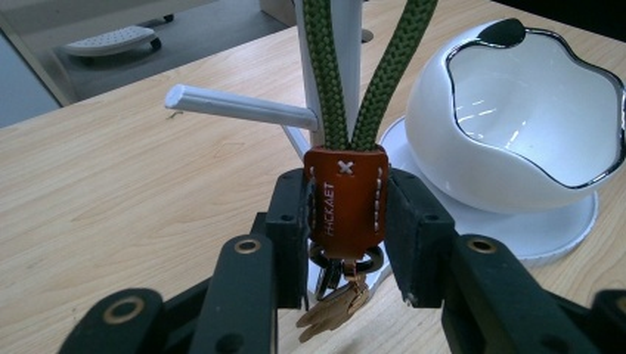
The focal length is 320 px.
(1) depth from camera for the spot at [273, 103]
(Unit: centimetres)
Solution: 10.1 centimetres, roughly.
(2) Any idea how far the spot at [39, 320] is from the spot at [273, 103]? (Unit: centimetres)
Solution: 22.9 centimetres
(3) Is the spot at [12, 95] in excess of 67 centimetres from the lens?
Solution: Yes
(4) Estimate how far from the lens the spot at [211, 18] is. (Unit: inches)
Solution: About 85.8 inches from the camera.
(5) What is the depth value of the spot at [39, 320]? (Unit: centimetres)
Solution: Its depth is about 20.7 centimetres.
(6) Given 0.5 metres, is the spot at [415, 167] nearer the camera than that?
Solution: Yes
